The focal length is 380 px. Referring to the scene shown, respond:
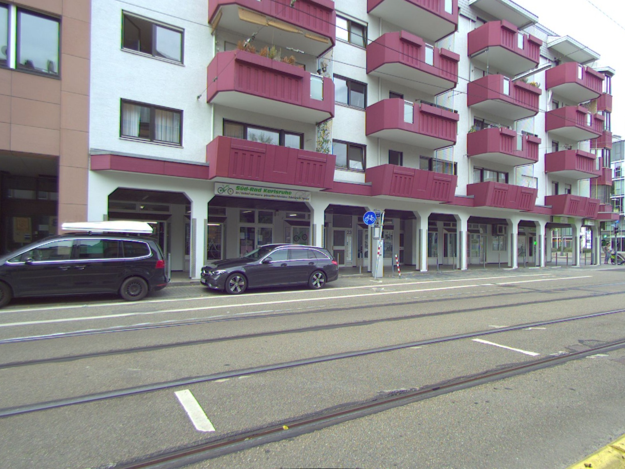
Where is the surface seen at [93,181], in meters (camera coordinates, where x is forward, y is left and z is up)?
(12.22, 6.80, 1.60)

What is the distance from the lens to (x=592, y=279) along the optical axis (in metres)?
15.3

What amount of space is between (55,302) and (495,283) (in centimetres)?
1367

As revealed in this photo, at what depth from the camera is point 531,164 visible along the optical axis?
25.2 metres

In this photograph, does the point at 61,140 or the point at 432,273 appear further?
the point at 432,273

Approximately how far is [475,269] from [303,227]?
9.44 m

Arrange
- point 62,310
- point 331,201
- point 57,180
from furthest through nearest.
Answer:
point 331,201, point 57,180, point 62,310

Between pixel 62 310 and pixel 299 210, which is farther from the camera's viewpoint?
pixel 299 210

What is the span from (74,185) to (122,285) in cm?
385

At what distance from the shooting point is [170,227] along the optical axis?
1719 cm

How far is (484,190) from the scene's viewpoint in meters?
20.4

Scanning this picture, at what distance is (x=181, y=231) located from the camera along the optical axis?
57.2 feet

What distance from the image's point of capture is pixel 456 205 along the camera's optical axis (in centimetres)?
2125

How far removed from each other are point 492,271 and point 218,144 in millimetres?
14661

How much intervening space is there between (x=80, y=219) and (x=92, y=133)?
260cm

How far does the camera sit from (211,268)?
38.3ft

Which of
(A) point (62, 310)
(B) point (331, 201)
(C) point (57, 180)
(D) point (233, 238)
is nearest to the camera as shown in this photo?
(A) point (62, 310)

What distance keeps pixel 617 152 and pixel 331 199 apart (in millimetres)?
78749

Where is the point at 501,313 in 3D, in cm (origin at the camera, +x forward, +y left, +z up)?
(779, -390, -156)

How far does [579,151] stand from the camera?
24764mm

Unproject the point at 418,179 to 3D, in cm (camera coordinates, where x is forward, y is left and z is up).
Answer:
(1772, -492, 246)

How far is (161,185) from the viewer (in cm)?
1326

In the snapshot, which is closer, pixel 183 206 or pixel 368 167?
pixel 368 167
